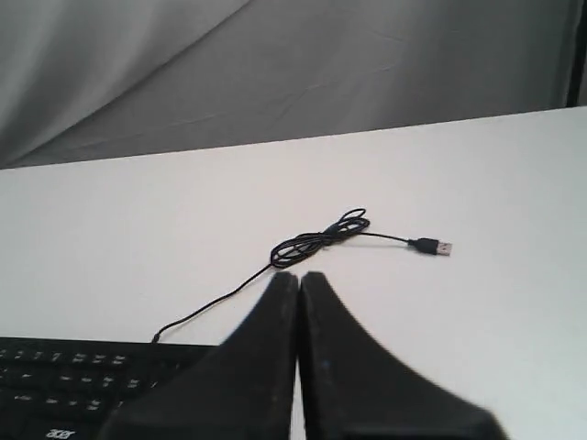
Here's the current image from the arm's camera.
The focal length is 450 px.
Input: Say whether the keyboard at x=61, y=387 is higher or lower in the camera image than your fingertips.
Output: lower
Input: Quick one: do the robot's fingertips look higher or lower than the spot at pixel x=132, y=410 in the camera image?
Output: higher
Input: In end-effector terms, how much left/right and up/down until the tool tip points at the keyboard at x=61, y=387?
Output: 0.18 metres left, 0.19 metres down
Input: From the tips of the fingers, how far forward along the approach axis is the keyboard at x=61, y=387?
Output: 0.19 metres
